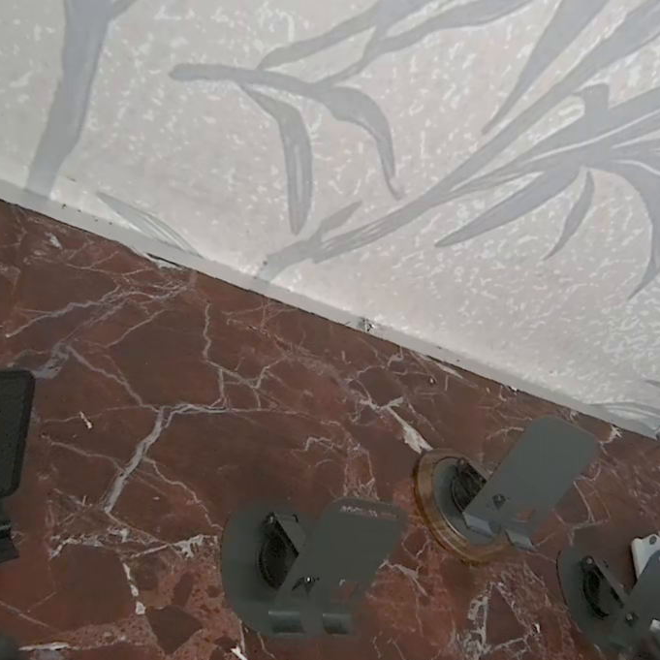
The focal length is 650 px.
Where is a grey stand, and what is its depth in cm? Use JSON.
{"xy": [295, 571], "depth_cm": 36.3}
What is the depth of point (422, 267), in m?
0.634
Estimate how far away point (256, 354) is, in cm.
52.6
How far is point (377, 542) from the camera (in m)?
0.374
